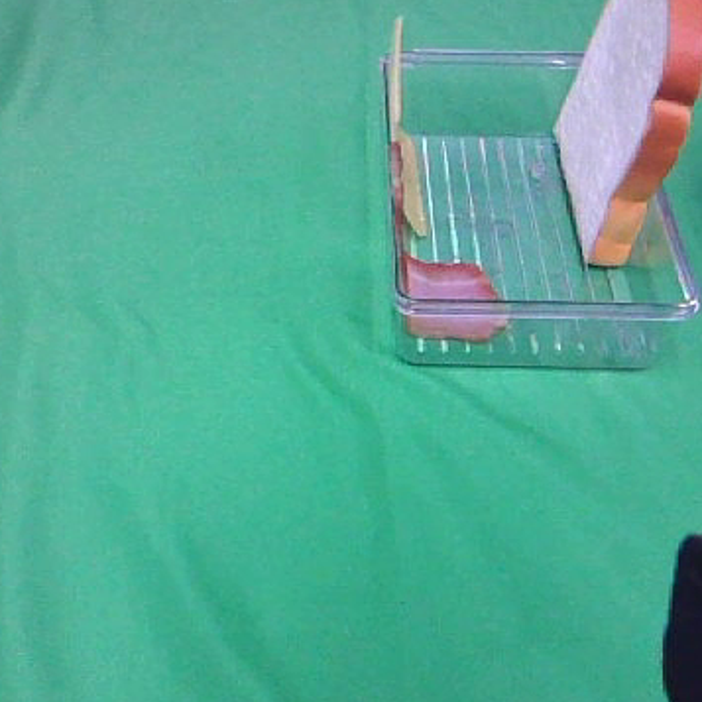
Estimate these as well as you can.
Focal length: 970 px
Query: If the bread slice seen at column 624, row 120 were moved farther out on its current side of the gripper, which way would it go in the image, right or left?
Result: right
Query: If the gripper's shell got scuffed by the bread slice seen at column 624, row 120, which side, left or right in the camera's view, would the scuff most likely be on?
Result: right
